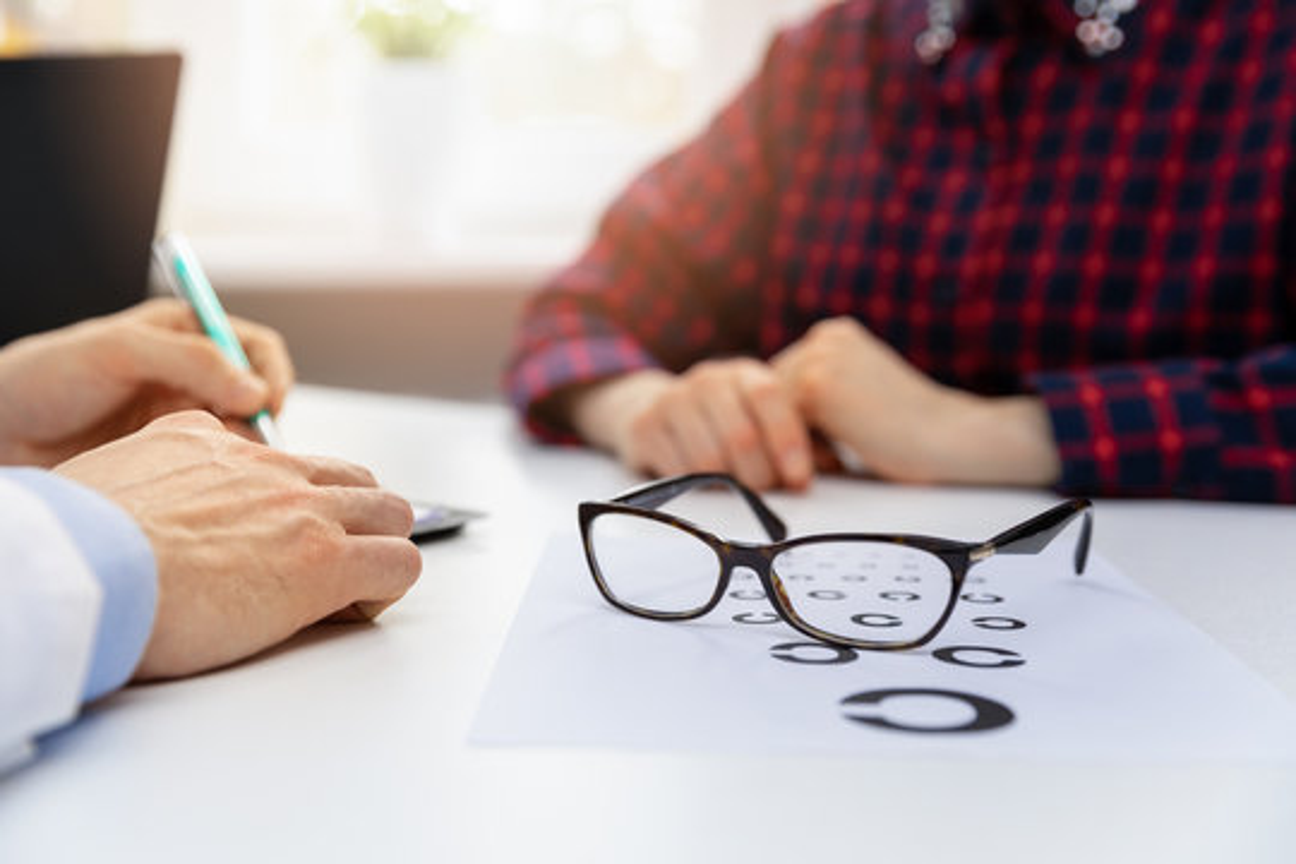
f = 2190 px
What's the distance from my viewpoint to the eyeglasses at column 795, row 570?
795 millimeters
